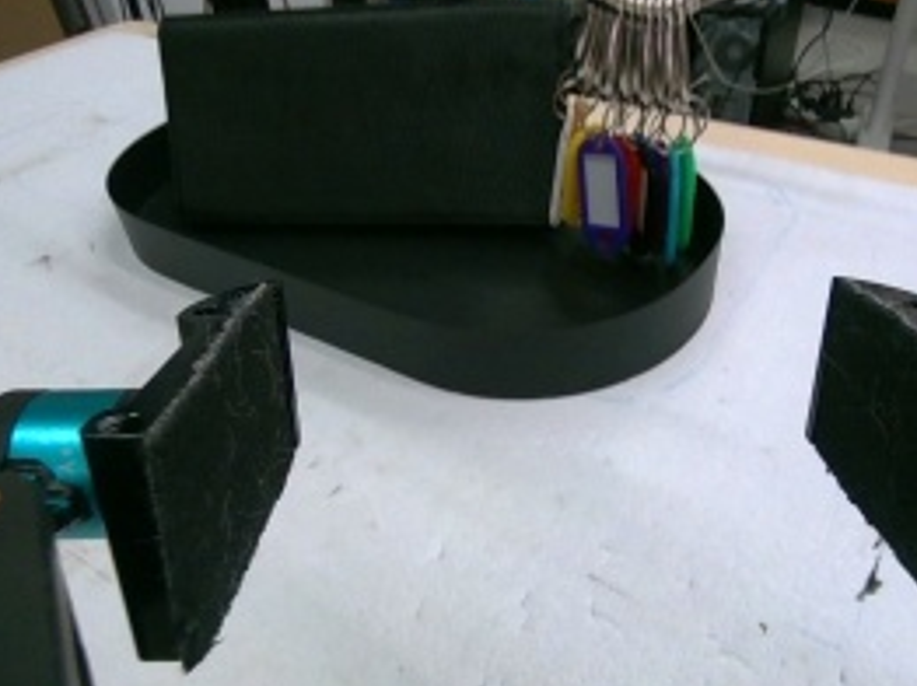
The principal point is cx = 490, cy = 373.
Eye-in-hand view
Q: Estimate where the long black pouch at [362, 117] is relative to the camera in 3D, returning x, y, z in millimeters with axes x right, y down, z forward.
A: [-57, -112, 333]
